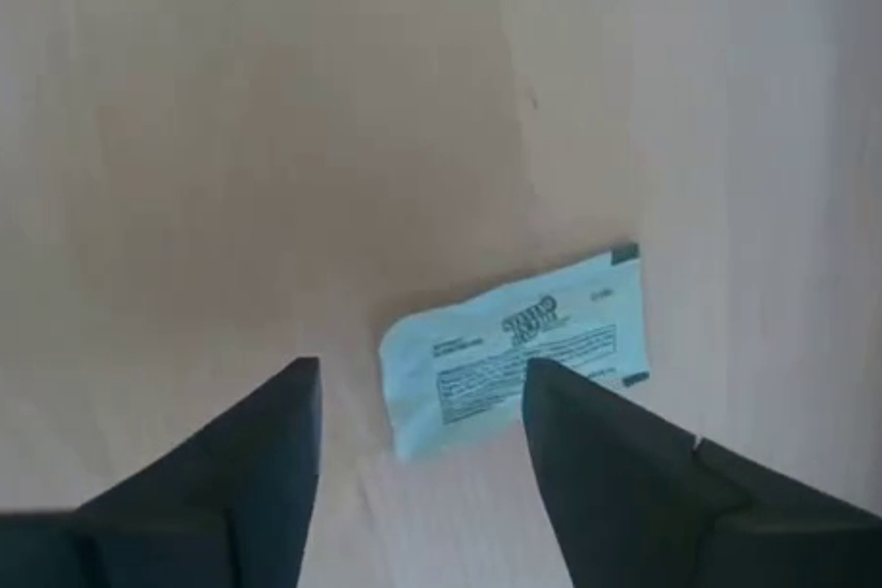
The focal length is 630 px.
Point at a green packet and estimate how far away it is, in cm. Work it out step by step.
Pixel: (523, 344)
Edges: (385, 396), (642, 310)
Apparent size = √((642 − 385)² + (396 − 310)²) = 271 px
Real size ≈ 6.3 cm
Distance = focal length × real size / apparent size = 630 × 6.3 / 271 = 14.6 cm
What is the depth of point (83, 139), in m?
0.10
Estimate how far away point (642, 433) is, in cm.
7.4
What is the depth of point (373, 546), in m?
0.15
